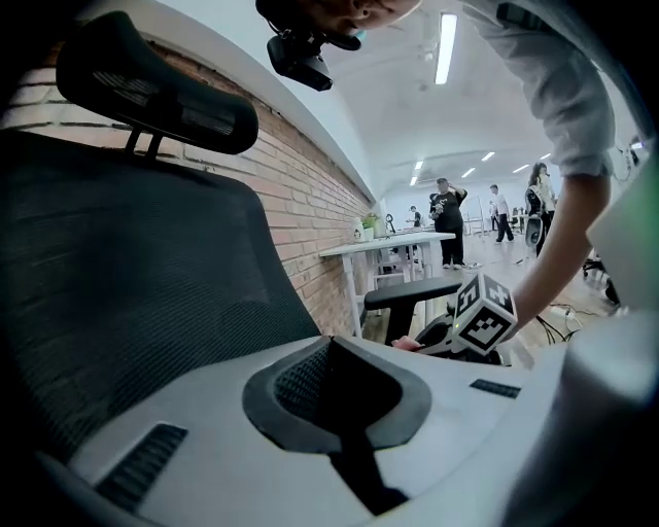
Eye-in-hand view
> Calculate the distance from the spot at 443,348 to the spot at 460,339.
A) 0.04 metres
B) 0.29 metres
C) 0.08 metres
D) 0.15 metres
A)
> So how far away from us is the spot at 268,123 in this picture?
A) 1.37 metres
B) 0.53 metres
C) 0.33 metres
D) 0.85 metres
B)
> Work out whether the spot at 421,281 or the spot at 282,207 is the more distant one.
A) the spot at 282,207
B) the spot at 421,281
A)
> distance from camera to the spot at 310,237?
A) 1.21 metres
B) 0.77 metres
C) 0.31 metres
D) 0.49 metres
B)
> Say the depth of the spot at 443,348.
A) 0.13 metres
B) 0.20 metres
B)
